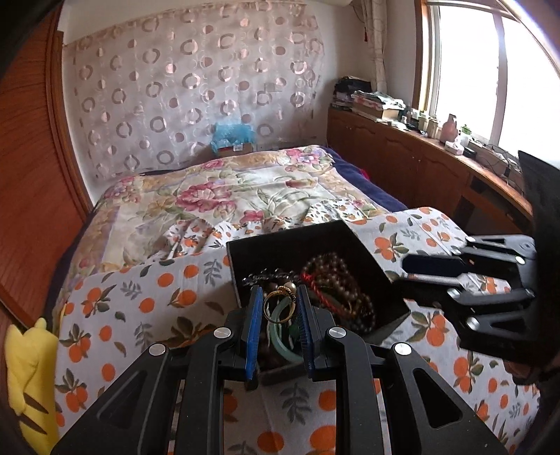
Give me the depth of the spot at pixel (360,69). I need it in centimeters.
157.9 cm
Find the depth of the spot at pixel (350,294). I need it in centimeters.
20.4 cm
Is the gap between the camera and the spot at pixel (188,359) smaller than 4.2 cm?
no
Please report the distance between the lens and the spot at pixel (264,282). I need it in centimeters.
21.8 cm
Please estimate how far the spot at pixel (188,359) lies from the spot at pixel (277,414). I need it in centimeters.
12.4 cm
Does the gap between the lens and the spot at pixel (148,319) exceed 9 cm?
yes
